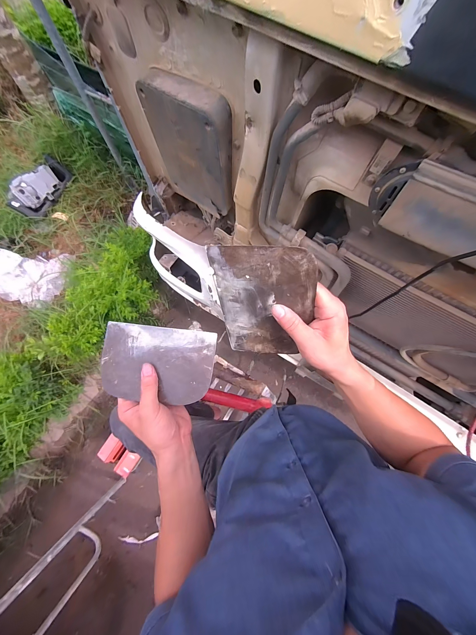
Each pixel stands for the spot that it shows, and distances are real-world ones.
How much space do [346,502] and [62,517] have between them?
2445 mm

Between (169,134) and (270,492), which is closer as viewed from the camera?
(270,492)

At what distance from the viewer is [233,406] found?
3.486ft

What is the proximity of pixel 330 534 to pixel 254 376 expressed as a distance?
1.85 metres

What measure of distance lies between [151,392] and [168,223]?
1.00 meters

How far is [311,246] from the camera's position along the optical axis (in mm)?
627

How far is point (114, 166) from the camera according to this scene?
214.9cm

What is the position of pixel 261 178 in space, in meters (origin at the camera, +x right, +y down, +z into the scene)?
(0.055, -0.317, 0.545)

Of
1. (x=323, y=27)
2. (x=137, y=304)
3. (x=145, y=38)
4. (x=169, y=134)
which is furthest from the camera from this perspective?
(x=137, y=304)

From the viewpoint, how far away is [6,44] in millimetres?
1653

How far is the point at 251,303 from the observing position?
301 mm

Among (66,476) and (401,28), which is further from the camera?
(66,476)

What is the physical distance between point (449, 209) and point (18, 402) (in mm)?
2216

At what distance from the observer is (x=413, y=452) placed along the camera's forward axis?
0.34 metres

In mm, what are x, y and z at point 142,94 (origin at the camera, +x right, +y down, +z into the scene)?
(-215, -501, 538)

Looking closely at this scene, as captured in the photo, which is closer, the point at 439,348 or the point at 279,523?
the point at 279,523

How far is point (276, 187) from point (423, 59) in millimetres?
322

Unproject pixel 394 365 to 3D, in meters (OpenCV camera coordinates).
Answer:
(0.697, 0.213, 1.069)

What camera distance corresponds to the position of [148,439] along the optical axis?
0.31 meters

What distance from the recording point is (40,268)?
85.05 inches

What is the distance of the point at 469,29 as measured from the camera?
0.22 meters

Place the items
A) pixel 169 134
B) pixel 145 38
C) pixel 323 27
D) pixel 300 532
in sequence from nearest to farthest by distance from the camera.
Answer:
1. pixel 300 532
2. pixel 323 27
3. pixel 145 38
4. pixel 169 134

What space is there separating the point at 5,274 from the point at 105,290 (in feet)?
3.48
